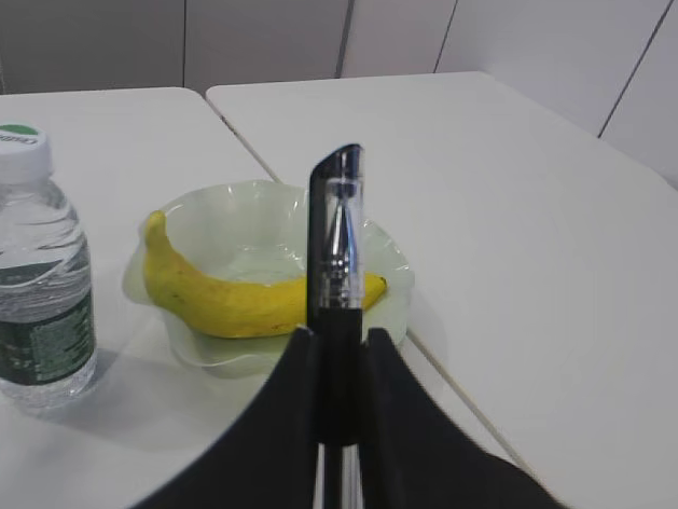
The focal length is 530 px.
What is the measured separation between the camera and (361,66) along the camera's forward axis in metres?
1.464

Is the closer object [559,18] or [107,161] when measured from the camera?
[107,161]

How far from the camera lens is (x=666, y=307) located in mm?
562

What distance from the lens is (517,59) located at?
40.64 inches

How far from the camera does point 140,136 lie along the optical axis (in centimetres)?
62.4

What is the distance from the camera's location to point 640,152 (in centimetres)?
86.0

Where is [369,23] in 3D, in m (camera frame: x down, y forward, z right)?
(-0.617, 1.394, 0.081)

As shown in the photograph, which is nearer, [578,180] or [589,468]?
[589,468]

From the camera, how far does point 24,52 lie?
1127mm

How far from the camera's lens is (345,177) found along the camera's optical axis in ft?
0.382

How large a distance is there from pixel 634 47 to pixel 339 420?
95.2cm

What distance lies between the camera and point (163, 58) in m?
1.294

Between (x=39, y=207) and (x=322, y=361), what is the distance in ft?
0.741

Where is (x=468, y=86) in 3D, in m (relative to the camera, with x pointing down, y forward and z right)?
(-0.320, 1.000, 0.247)

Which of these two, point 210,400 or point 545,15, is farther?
point 545,15

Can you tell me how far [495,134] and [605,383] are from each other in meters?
0.488

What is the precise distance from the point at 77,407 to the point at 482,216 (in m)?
0.471
